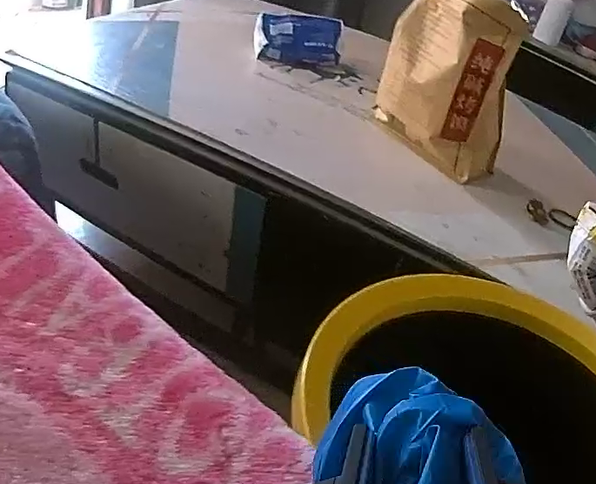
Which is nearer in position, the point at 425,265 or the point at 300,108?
the point at 425,265

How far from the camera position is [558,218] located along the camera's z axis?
26.52 inches

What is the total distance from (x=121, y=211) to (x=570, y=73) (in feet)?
4.836

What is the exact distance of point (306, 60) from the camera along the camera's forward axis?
3.126ft

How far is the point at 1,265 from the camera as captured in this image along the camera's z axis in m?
0.256

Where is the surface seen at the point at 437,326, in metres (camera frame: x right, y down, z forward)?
(0.104, 0.063, 0.387)

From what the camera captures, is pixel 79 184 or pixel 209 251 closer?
pixel 209 251

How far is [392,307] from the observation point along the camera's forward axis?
36.3 cm

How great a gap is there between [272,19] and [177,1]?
41.4cm

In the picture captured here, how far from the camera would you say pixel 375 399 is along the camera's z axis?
0.398ft

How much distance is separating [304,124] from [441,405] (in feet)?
2.201

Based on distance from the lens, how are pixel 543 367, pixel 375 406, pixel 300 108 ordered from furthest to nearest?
pixel 300 108 → pixel 543 367 → pixel 375 406

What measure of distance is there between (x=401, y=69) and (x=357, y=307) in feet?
1.553

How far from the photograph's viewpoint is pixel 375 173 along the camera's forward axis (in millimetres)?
672

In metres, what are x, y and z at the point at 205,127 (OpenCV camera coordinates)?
(-0.127, -0.153, 0.701)

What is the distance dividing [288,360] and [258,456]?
0.618 m

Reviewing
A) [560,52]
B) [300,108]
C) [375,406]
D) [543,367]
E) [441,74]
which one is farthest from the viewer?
[560,52]

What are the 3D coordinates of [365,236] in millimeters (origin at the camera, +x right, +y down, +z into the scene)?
(76, -6, 600)

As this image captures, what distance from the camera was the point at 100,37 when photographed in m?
0.948

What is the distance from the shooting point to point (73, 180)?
90.6cm

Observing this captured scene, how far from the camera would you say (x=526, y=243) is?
0.607 metres

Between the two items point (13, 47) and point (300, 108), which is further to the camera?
point (13, 47)

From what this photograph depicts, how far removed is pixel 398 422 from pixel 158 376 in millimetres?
140
